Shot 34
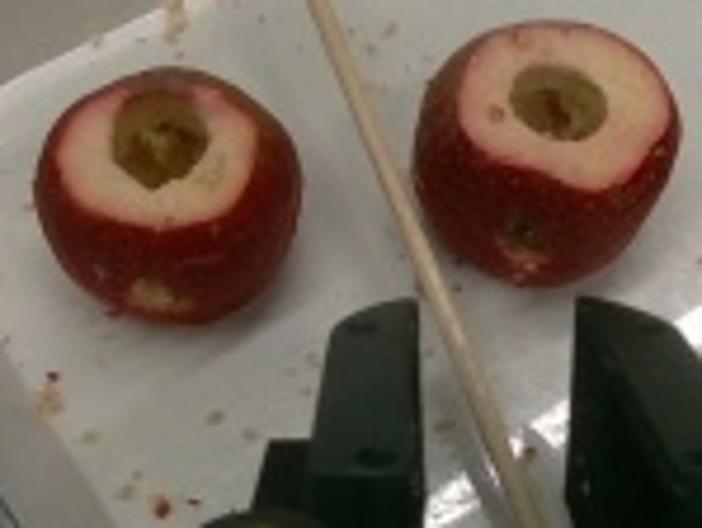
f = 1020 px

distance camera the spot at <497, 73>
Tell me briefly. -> Looks like 11.6 centimetres.
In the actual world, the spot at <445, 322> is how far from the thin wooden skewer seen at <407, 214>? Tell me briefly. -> roughly 1.4 centimetres
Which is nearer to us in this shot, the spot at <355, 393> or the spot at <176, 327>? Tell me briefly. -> The spot at <355, 393> is nearer the lens.
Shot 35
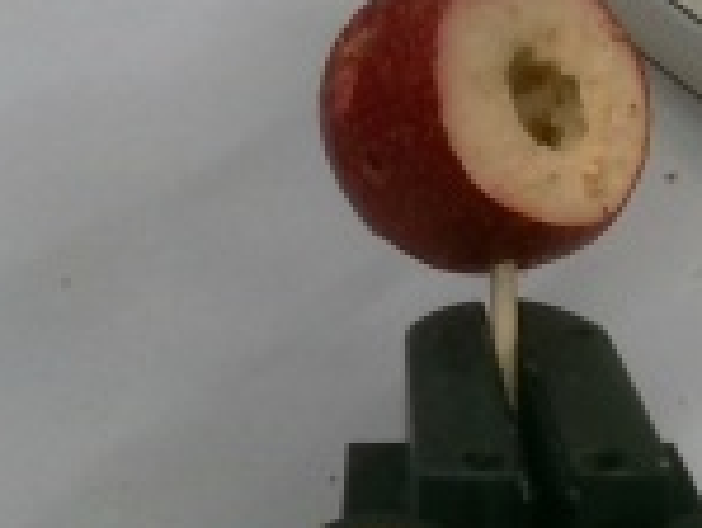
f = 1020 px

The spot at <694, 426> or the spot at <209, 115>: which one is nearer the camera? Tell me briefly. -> Pretty sure it's the spot at <694, 426>.
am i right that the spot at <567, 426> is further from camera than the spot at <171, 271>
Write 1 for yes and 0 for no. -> 0
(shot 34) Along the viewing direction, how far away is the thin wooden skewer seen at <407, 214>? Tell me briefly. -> Somewhere near 12.3 centimetres.
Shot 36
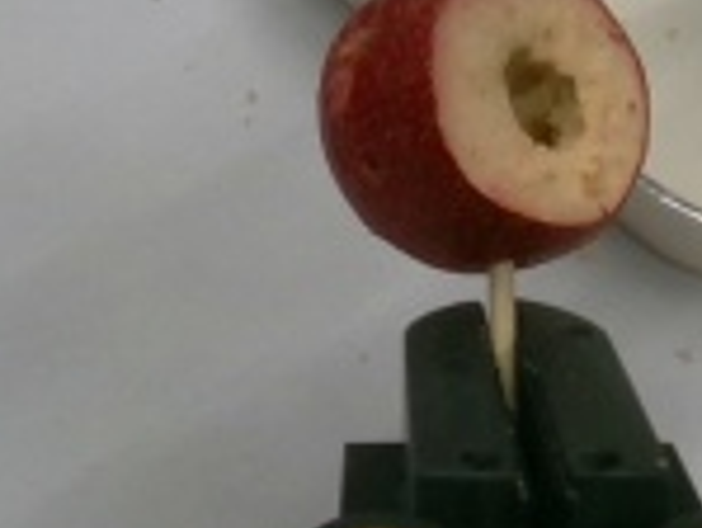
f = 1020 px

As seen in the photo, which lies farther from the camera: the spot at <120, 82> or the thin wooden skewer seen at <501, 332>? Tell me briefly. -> The spot at <120, 82> is more distant.
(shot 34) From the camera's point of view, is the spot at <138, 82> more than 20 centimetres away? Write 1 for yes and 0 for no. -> 0
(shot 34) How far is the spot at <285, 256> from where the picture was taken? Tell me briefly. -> Somewhere near 11.9 centimetres.
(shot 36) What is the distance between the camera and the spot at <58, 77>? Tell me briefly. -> 19.1 centimetres, roughly.
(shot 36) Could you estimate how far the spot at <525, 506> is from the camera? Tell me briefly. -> Looks like 7.8 centimetres.
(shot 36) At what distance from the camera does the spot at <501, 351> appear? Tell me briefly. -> The camera is 9.1 centimetres from the spot at <501, 351>.
